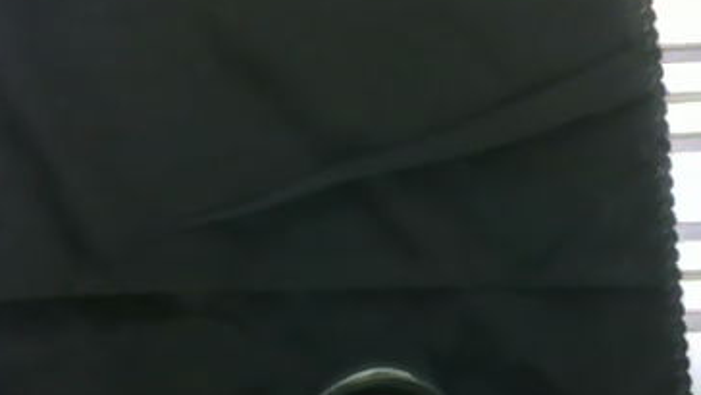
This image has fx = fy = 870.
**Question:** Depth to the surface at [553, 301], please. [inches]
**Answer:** 14.8 in

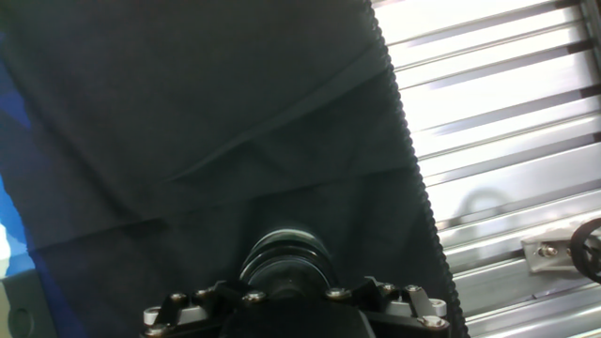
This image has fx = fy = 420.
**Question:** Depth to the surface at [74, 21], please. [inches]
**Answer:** 14.2 in

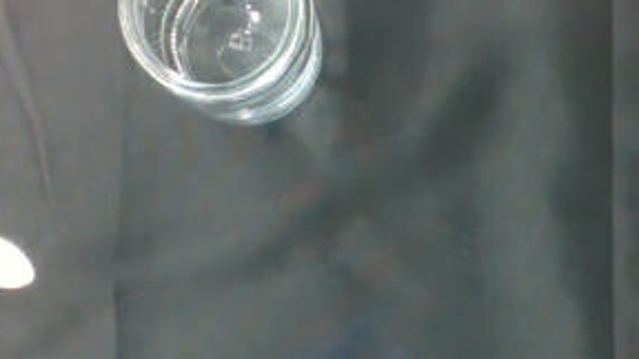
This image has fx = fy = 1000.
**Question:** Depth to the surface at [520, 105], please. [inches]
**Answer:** 16.7 in

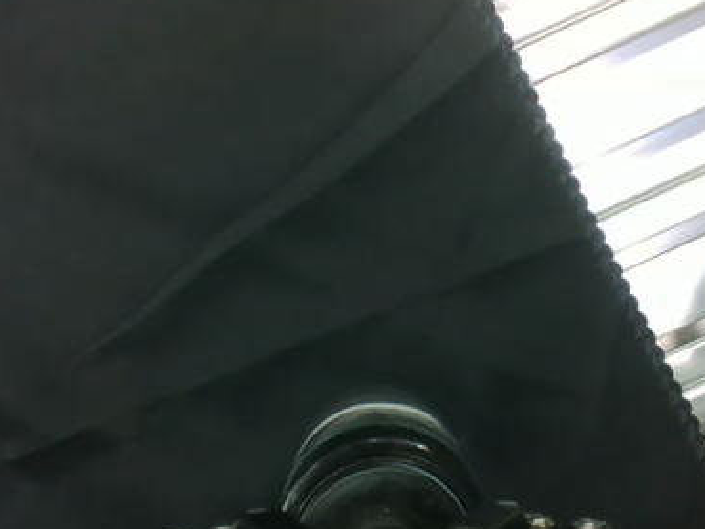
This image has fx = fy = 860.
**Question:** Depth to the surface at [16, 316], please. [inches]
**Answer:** 14.2 in

